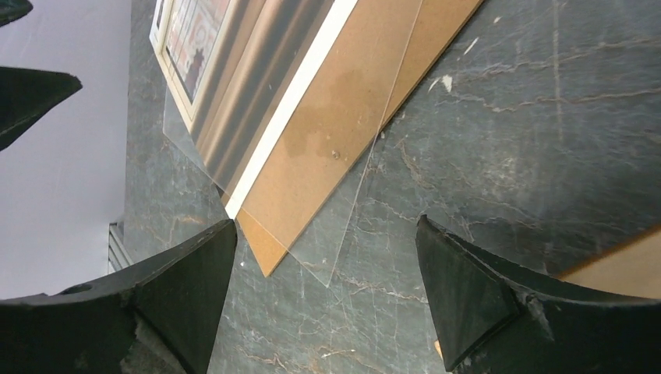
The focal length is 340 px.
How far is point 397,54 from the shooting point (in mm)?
166

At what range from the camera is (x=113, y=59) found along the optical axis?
0.537m

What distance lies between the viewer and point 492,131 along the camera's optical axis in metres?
0.141

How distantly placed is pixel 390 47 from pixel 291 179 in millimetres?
106

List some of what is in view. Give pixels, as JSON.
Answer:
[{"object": "clear sheet", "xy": [319, 241]}]

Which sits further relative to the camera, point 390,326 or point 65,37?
point 65,37

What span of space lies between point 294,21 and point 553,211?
18.5 centimetres

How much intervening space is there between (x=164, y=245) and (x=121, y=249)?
22.2 cm

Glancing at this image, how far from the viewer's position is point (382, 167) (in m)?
0.182

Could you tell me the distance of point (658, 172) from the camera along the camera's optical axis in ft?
0.348

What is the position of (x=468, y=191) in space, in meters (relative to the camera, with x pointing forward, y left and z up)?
(0.149, -0.062, -0.001)

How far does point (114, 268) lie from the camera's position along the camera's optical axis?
61.3 cm

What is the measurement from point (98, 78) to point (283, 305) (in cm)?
51.1

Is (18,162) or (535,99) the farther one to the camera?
(18,162)

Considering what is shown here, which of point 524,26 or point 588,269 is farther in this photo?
point 524,26

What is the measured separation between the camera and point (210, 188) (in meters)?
0.328

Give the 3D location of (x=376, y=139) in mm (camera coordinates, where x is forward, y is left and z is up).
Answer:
(182, -26, 27)

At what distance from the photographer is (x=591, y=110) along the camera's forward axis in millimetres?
117
